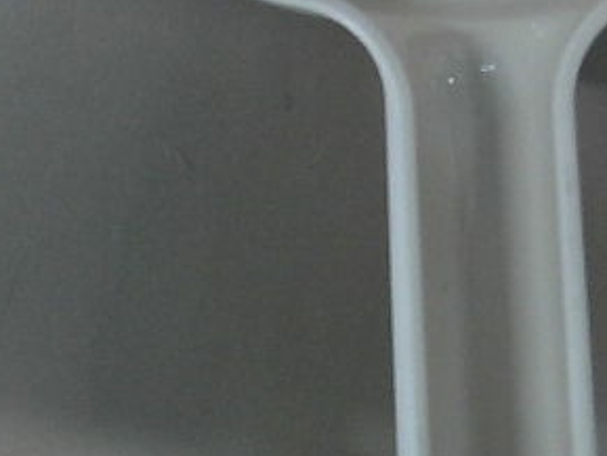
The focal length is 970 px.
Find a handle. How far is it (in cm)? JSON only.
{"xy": [494, 421], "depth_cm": 15.3}
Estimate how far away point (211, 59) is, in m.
0.223
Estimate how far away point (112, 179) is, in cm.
22.5
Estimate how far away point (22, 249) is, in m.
0.226
